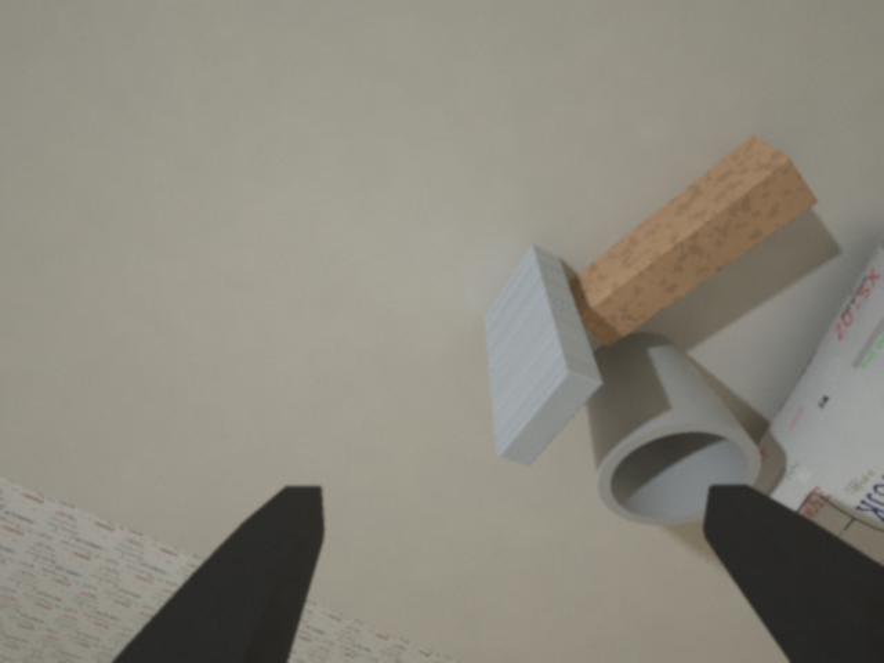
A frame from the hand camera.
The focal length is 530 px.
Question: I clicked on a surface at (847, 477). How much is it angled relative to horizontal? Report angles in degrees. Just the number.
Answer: 56

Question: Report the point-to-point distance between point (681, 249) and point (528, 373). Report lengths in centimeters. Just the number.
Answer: 6

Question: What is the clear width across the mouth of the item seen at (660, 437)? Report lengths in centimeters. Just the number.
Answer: 4

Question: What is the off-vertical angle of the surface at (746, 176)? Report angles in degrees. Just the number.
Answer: 0

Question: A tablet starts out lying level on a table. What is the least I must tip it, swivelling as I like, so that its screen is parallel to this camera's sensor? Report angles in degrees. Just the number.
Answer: 35

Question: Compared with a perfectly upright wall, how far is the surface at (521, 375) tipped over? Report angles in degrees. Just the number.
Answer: 0

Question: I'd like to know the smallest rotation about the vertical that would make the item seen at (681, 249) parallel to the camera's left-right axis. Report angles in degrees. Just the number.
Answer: 46

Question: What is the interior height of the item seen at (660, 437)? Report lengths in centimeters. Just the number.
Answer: 5

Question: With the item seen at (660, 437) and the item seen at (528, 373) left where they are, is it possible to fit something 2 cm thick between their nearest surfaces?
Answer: Yep.

